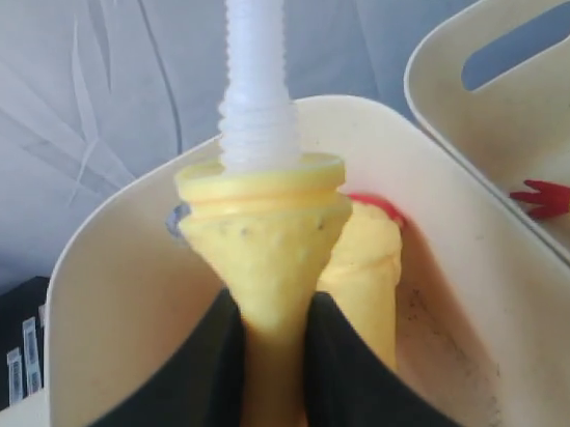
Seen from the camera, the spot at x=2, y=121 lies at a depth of 0.381 m.
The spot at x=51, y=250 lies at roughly 0.526 m from the camera.
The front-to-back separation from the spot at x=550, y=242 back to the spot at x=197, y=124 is 0.273 m.
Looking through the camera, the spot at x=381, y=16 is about 0.428 m away.
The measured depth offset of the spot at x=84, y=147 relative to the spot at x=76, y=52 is 0.065 m.
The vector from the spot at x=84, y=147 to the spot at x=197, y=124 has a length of 0.095 m.
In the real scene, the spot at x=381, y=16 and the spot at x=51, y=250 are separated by 0.393 m, point to point.
